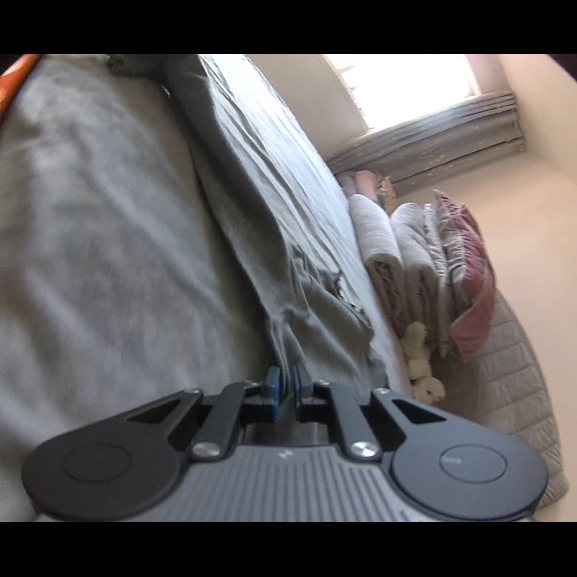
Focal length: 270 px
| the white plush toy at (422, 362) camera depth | 0.829 meters. |
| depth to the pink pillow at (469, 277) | 0.687 meters. |
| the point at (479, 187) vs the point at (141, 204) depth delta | 1.666 meters. |
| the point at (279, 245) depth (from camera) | 0.205 meters. |
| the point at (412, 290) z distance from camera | 0.856 meters. |
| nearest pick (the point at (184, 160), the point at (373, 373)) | The point at (184, 160). |
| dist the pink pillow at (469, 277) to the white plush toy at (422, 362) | 0.331 meters. |
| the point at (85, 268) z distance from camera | 0.081 meters. |
